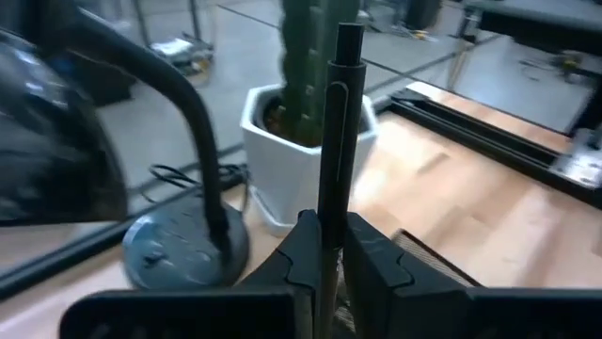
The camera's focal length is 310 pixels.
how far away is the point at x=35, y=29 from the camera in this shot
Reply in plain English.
0.133 m, roughly.
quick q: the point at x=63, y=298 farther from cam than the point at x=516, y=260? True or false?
False.
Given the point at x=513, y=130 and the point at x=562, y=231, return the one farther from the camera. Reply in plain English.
The point at x=513, y=130, I'd say.
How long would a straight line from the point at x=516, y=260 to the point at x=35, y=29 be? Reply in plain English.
They're about 0.454 m apart.
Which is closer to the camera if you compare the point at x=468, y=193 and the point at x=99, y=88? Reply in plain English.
That's the point at x=468, y=193.
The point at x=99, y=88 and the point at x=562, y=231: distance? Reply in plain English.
approx 2.397 m
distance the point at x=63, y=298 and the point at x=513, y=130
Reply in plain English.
About 0.702 m, straight-line.
